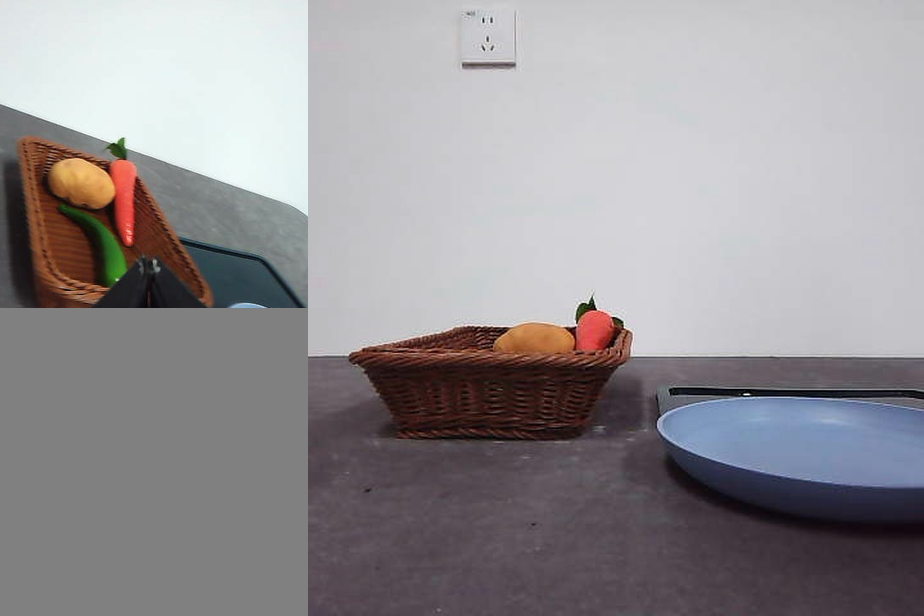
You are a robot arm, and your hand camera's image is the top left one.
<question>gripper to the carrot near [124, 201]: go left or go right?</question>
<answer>Left.</answer>
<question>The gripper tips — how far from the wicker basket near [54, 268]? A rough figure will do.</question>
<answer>Approx. 0.21m.</answer>
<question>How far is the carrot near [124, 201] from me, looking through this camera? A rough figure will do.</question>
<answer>Approx. 0.53m.</answer>
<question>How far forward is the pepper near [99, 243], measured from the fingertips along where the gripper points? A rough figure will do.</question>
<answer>Approx. 0.29m.</answer>
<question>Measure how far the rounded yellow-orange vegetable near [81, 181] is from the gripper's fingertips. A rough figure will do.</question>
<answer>Approx. 0.39m.</answer>
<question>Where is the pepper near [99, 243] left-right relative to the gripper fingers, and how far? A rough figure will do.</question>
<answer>Left by 0.06m.</answer>
